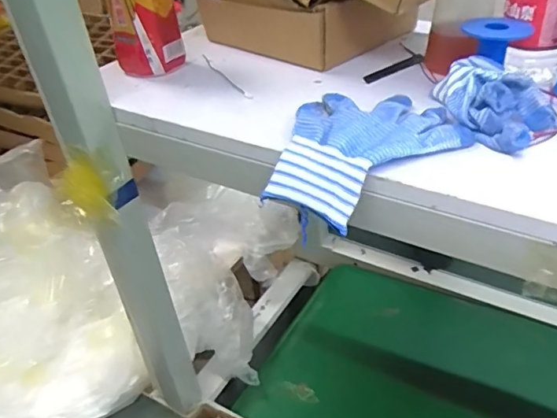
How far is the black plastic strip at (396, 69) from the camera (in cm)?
55.1
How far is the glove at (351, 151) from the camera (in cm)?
42.3
